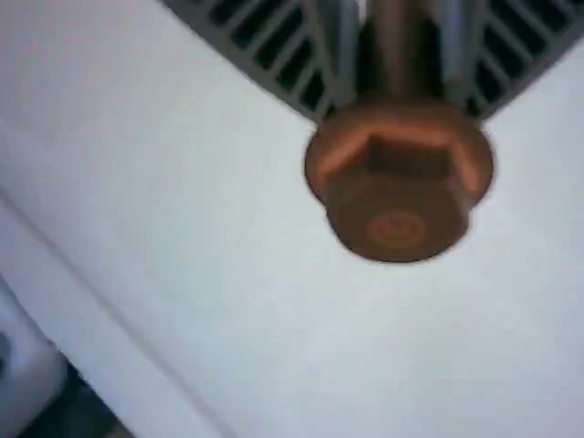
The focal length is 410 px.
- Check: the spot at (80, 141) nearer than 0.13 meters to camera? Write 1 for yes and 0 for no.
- 0
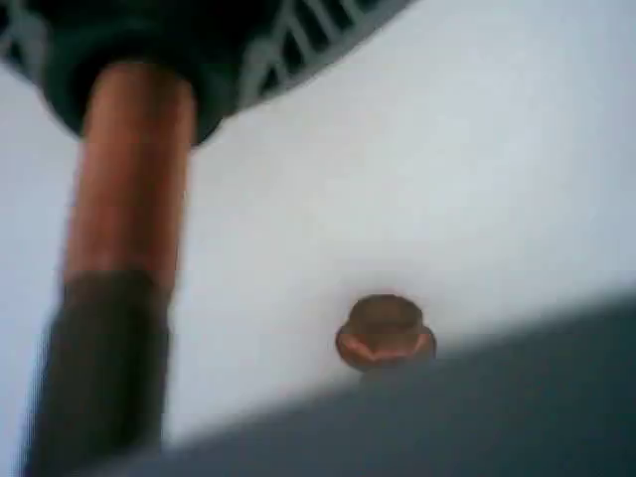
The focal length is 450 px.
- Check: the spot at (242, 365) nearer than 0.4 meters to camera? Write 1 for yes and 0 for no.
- 1
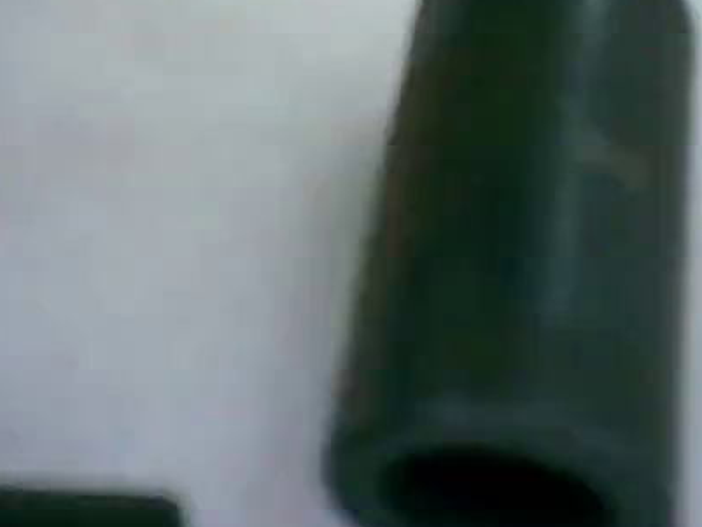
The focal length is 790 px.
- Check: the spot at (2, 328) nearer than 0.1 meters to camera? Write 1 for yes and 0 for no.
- 0
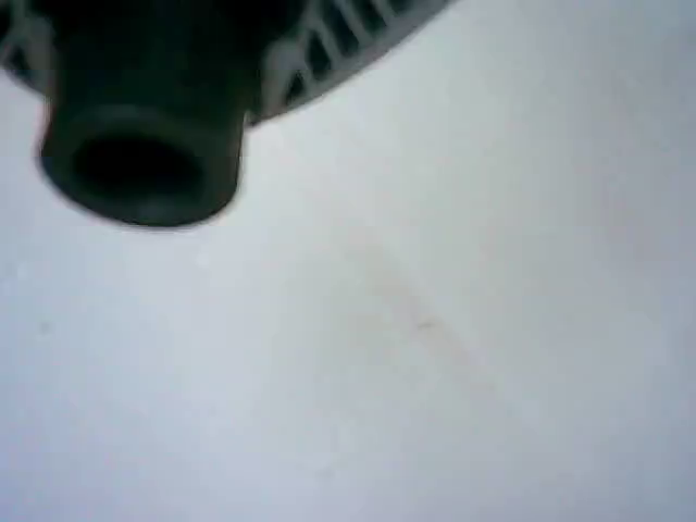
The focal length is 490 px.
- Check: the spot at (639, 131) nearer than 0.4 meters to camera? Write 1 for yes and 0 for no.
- 1
